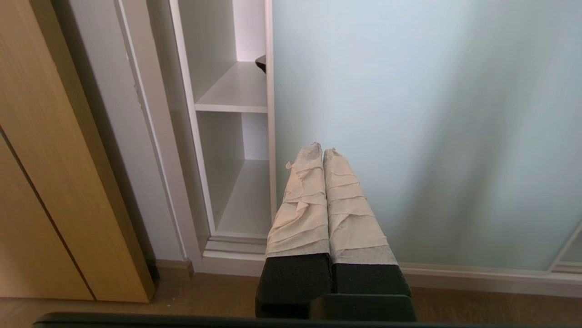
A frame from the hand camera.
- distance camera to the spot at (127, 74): 616 millimetres
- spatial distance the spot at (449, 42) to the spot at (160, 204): 763 millimetres
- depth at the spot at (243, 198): 1156 millimetres
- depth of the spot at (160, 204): 793 millimetres
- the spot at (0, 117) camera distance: 565 millimetres
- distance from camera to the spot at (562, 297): 898 millimetres
